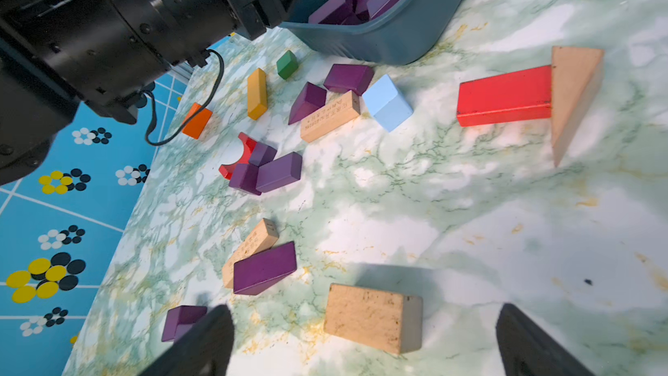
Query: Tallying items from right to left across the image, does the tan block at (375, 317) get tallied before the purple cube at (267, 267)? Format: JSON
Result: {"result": "yes"}
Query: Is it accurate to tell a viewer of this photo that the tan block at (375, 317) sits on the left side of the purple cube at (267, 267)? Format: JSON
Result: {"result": "no"}
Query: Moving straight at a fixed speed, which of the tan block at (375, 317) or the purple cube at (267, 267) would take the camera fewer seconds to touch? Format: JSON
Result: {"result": "the tan block"}
